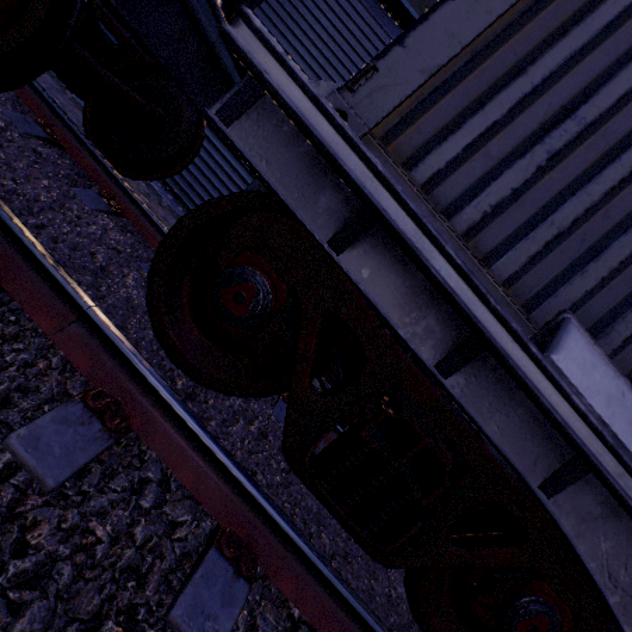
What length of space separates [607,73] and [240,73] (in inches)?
64.2

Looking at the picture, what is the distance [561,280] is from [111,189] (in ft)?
11.9

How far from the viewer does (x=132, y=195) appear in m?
3.94

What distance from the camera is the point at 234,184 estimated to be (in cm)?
698

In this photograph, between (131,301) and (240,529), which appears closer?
(240,529)

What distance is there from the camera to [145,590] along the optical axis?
5.04 feet

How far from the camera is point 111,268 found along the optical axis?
3023 millimetres

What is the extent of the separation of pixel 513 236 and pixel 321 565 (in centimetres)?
166

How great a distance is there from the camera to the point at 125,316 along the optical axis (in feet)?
8.76

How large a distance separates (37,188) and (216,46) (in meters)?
1.53

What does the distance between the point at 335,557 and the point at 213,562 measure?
1.16m

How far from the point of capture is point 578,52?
1.85m

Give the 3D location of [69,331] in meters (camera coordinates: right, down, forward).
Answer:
(-1.01, 0.06, 1.92)

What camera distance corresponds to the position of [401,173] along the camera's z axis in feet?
6.30

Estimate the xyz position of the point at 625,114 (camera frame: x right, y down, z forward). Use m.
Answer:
(1.39, -0.91, 1.88)

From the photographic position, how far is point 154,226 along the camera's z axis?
13.0 ft

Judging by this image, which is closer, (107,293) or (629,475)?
(629,475)

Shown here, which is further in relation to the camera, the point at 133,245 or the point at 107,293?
the point at 133,245

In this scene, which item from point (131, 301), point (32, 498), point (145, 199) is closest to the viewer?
point (32, 498)

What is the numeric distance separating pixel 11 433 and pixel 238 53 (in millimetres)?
1549

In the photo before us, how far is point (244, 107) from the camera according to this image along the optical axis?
1835mm

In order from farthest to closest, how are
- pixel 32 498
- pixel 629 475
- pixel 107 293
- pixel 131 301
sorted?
pixel 131 301, pixel 107 293, pixel 629 475, pixel 32 498

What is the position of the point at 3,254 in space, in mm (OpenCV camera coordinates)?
(-1270, -258, 1908)
